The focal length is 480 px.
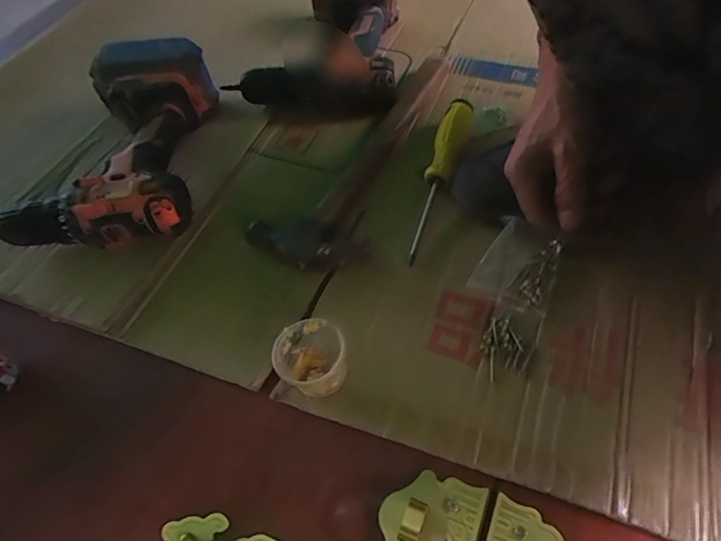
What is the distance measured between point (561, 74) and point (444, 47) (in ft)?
1.036

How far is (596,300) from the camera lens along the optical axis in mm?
393

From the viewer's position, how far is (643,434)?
33.1cm

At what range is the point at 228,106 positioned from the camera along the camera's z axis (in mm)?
574

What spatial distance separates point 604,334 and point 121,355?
39.4cm

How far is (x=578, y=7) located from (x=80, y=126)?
55.0 cm

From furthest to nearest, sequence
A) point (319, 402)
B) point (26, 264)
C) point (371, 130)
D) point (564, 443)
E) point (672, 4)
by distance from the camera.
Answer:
point (371, 130) > point (26, 264) > point (319, 402) > point (564, 443) > point (672, 4)

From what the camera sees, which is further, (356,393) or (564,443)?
(356,393)

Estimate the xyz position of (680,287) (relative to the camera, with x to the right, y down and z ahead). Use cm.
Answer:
(27.5, 1.5, 39.4)

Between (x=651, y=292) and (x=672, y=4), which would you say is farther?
(x=651, y=292)

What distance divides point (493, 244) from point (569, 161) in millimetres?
96

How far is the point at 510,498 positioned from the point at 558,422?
6.3 centimetres

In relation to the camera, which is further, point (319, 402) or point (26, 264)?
point (26, 264)

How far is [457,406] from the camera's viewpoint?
0.354 m

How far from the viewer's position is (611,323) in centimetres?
38.3

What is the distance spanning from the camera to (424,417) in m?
0.353

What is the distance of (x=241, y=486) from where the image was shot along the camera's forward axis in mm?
344

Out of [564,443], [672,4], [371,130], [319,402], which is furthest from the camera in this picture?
[371,130]

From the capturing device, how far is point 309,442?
1.160 ft

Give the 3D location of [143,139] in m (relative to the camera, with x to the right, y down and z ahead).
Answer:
(-0.203, -0.124, 0.467)

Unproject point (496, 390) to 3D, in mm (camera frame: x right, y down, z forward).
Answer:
(104, 91, 358)

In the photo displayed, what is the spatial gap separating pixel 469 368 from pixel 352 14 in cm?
46.3

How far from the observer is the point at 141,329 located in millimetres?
408
